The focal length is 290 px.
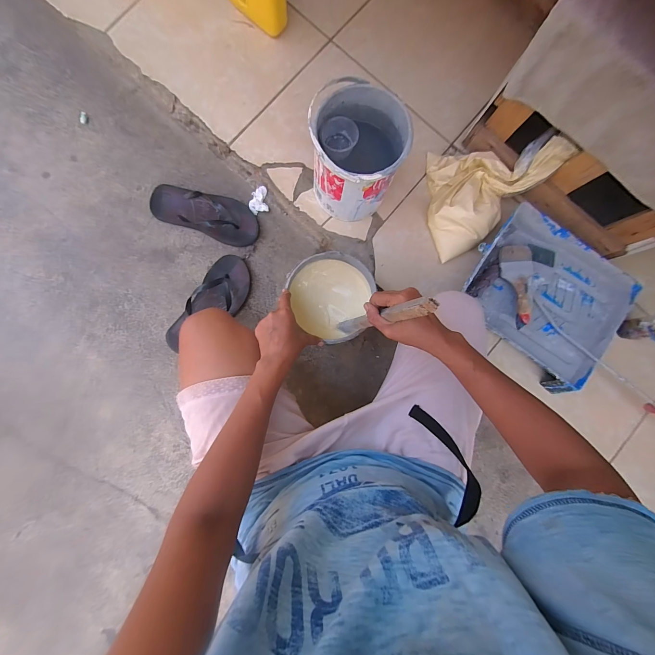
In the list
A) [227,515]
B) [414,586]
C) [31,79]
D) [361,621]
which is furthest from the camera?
[31,79]

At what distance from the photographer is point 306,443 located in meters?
0.449

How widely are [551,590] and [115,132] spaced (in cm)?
106.9

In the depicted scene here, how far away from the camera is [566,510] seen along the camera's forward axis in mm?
248

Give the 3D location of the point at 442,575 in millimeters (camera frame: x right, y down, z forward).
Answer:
(89, 193, 224)

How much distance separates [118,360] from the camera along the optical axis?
2.212 feet

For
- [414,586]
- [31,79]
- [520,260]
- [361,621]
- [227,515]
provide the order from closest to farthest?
1. [361,621]
2. [414,586]
3. [227,515]
4. [520,260]
5. [31,79]

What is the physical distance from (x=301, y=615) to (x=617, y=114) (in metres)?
0.781

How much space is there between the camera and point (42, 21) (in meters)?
0.699

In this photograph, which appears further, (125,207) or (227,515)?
(125,207)

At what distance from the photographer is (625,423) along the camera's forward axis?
2.245 feet

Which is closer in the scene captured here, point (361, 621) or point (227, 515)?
point (361, 621)

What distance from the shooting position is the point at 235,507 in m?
0.331

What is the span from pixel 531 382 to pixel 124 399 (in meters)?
0.971

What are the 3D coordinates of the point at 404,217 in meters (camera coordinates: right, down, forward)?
(0.182, -0.262, 0.684)

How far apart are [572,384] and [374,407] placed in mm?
491

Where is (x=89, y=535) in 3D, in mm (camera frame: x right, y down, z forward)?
(-536, 467, 649)

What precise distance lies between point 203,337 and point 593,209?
850 mm

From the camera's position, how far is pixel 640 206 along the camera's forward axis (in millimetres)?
559

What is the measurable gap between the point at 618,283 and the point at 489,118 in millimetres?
456

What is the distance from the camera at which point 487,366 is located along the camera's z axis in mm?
365

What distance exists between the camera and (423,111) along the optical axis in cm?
71.7

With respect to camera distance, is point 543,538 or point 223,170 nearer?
point 543,538
